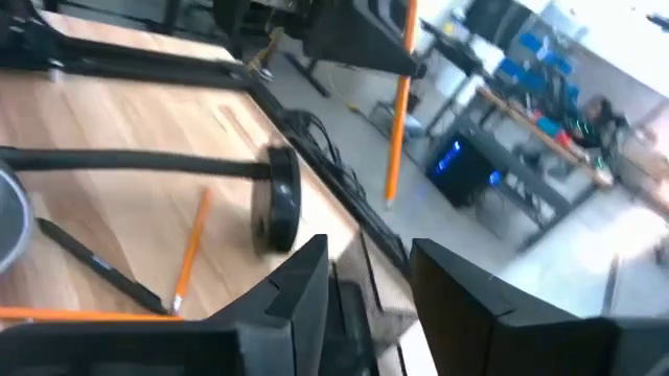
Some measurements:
TCP advance needed to reach the black pen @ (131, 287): 149 millimeters
hand lateral shift for the orange pencil @ (203, 209): 175 millimeters to the left
the black pen lateral side relative to the gripper: Left
Image up/down needed from the tool axis for the black pen: Down
